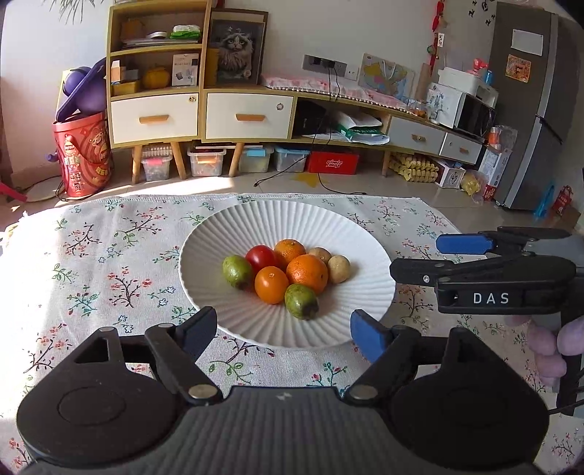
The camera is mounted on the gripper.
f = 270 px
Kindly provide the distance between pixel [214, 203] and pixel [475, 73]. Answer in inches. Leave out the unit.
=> 75.4
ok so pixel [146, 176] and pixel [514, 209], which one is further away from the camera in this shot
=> pixel [514, 209]
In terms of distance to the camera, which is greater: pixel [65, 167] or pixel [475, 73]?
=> pixel [475, 73]
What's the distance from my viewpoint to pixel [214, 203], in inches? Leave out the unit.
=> 14.9
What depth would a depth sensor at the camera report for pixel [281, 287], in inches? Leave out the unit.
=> 9.3
